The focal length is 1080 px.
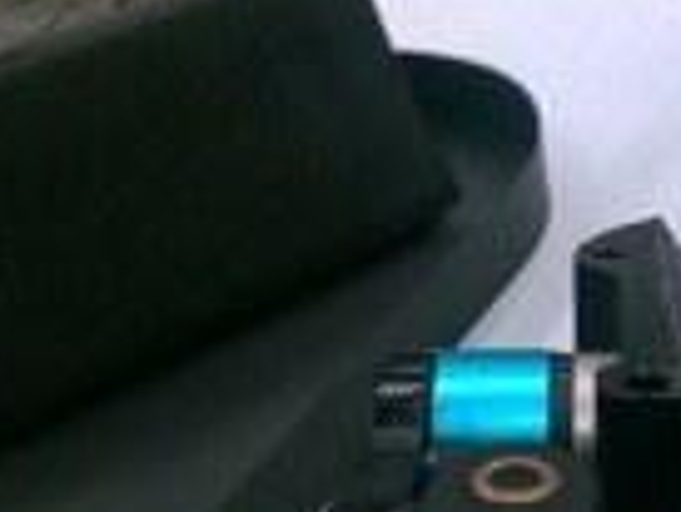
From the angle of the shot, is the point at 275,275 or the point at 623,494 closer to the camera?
the point at 623,494

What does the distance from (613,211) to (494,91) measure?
0.220 ft

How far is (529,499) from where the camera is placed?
69 millimetres

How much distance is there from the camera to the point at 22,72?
1.079 feet

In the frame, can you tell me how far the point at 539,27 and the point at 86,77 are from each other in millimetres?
232

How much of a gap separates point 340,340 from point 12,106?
11.1cm

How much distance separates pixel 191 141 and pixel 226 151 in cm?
1.1

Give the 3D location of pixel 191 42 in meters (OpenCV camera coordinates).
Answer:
(-0.042, -0.064, 0.344)

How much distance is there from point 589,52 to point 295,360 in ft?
0.702

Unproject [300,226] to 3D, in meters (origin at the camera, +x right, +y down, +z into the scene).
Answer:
(-0.011, -0.009, 0.355)

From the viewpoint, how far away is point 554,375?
0.273ft

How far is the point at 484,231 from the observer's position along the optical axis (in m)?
0.319

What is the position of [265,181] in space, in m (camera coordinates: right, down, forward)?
(-0.021, -0.023, 0.351)

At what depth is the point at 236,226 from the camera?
0.348 meters

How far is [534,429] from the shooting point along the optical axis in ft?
0.262

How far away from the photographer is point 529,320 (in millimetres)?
323

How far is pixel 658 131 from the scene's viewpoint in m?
0.396

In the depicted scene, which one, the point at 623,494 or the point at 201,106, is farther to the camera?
the point at 201,106

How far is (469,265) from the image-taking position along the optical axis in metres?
0.316

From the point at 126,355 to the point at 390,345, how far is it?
8.8 cm
